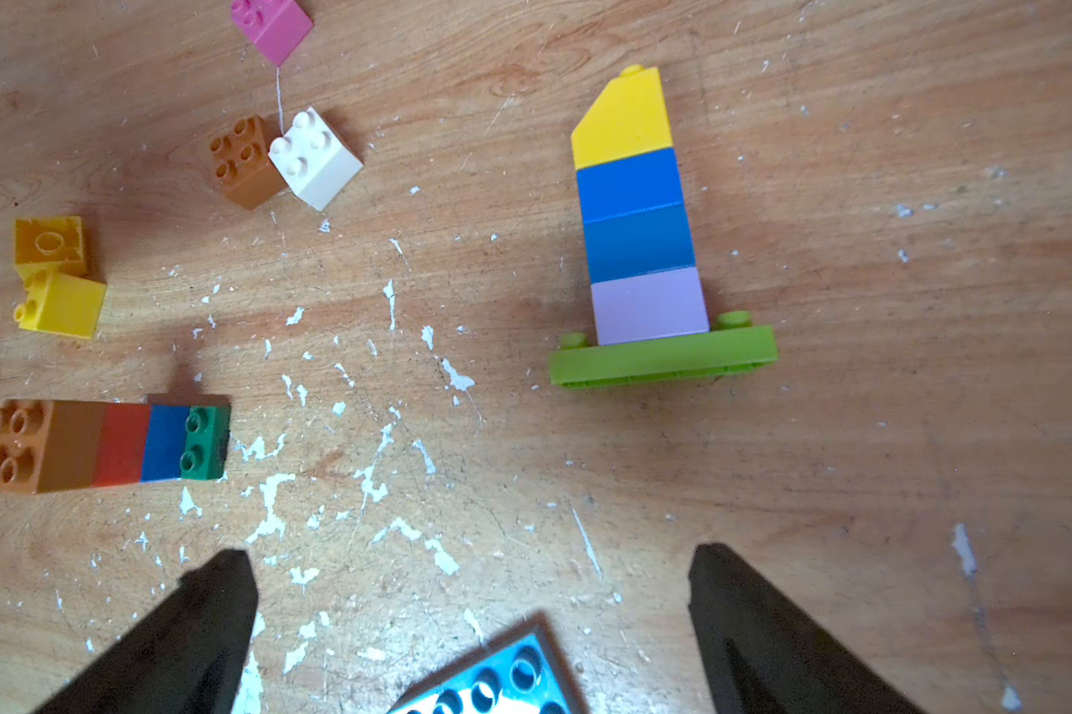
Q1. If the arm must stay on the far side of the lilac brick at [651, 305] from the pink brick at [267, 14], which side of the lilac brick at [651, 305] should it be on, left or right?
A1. Right.

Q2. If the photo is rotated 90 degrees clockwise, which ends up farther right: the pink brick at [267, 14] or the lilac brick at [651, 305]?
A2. The pink brick.

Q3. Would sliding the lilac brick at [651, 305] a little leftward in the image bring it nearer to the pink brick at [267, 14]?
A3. Yes.

